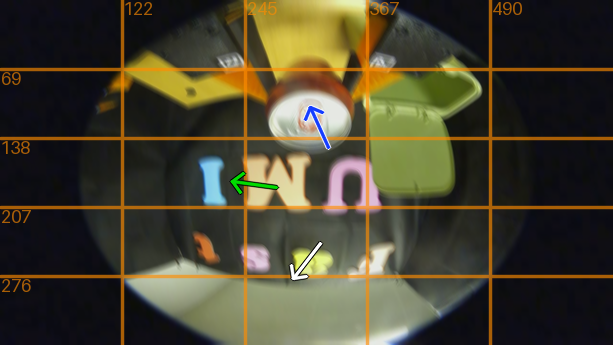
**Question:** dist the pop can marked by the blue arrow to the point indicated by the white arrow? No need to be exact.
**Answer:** ~40 inches

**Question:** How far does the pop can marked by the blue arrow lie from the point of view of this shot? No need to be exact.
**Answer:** ~4 inches

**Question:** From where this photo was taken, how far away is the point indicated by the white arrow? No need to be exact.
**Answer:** ~28 inches

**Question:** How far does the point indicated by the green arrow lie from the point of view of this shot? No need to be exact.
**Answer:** ~28 inches

